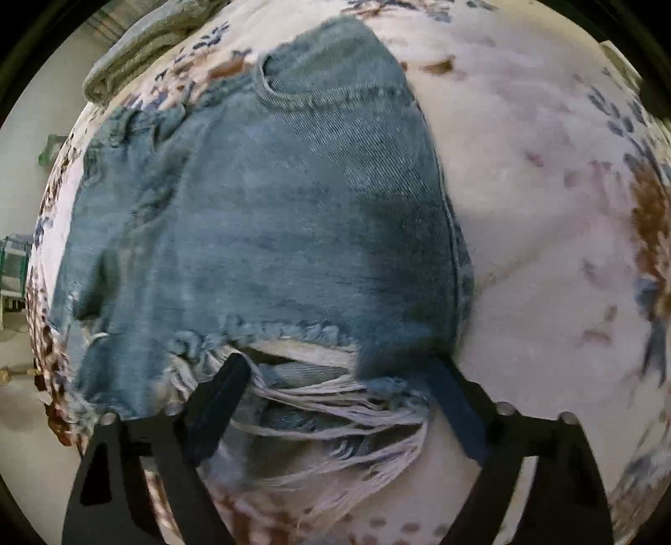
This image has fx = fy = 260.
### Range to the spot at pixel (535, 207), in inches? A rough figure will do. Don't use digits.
Six inches

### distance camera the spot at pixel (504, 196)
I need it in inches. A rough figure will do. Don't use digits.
Six inches

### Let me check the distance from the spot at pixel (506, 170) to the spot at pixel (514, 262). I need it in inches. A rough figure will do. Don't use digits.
Three inches

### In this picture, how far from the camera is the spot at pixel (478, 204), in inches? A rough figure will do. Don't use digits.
Six inches

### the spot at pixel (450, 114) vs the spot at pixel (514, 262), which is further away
The spot at pixel (450, 114)

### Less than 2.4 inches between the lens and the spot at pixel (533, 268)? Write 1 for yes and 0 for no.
0

